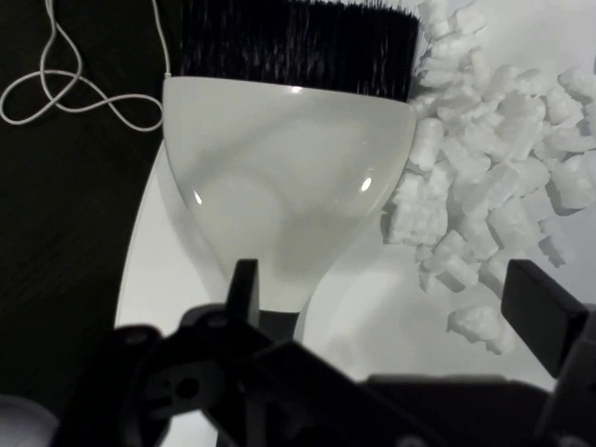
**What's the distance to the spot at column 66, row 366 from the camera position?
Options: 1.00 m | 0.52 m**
1.00 m

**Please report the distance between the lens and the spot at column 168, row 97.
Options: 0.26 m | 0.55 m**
0.26 m

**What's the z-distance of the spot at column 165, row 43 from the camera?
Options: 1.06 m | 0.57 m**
1.06 m

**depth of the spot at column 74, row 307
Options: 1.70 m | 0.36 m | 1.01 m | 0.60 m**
1.01 m

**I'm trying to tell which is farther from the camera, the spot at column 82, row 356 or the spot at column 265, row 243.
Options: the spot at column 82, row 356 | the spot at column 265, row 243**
the spot at column 82, row 356

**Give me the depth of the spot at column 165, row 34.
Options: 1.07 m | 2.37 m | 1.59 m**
1.07 m

